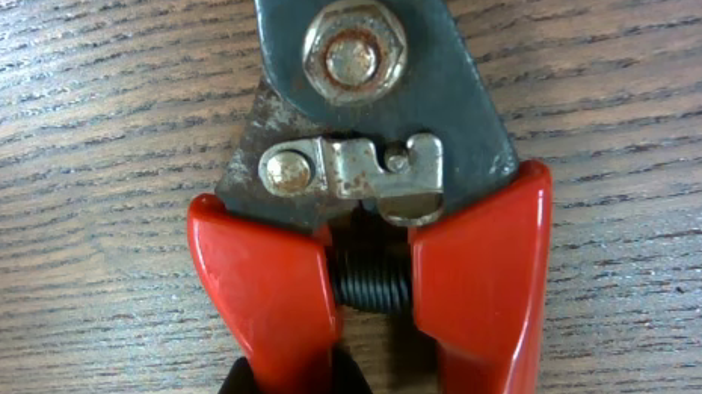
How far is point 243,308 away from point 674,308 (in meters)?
0.072

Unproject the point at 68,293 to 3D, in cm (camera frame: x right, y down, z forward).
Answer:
(-5.6, 1.9, 9.1)

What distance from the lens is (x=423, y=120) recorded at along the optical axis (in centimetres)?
6.4

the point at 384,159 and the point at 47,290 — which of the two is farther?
the point at 47,290

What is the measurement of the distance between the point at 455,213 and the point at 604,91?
2.9 cm

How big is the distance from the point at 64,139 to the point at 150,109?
0.056 feet

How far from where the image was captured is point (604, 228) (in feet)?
0.271

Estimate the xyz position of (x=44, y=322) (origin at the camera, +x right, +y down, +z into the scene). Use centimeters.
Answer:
(-6.3, 2.6, 9.4)

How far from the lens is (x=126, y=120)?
0.252ft

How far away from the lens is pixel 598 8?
0.231 feet

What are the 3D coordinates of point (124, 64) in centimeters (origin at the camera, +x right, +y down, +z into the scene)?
(-3.6, -2.1, 7.3)

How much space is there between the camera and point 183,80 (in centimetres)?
7.4

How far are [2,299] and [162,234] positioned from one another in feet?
0.132

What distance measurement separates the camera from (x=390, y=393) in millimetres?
97

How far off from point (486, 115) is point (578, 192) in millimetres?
26

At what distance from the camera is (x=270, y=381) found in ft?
0.242

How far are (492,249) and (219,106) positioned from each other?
0.150 ft

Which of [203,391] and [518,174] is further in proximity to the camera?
[203,391]

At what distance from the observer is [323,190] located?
0.219 ft

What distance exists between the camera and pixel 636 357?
0.092 metres

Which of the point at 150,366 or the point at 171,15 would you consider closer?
the point at 171,15
